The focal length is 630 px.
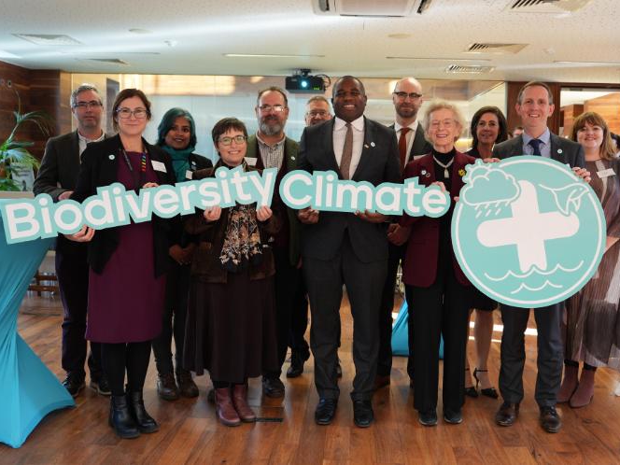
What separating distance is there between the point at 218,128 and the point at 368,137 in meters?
0.68

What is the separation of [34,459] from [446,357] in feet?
6.00

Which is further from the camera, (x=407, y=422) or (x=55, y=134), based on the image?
(x=55, y=134)

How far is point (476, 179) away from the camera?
2687mm

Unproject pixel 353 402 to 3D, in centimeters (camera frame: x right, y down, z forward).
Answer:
(21, 82, 302)

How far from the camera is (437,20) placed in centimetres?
631

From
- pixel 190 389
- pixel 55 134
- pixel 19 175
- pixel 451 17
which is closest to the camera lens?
pixel 190 389

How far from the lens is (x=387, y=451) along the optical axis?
2.66m

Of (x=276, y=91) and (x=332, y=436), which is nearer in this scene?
(x=332, y=436)

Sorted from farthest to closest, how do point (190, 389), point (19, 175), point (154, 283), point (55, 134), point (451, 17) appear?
point (55, 134)
point (19, 175)
point (451, 17)
point (190, 389)
point (154, 283)

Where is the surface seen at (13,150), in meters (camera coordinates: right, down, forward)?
(-3.22, -0.89, 6.82)

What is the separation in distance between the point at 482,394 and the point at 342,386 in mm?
759

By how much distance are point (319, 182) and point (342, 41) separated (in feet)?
17.4

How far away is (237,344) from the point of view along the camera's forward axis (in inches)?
114

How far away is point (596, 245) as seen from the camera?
8.89ft

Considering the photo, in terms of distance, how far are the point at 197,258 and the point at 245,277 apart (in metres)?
0.23

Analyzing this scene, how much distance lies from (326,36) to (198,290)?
508cm

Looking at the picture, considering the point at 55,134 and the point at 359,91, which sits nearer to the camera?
the point at 359,91

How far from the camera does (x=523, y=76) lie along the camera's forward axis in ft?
33.1

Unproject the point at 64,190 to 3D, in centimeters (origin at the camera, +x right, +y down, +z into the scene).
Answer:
(-124, -21, 317)

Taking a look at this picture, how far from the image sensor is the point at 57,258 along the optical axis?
3199 mm

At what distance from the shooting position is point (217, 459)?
2.57 meters

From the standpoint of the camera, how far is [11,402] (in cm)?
276
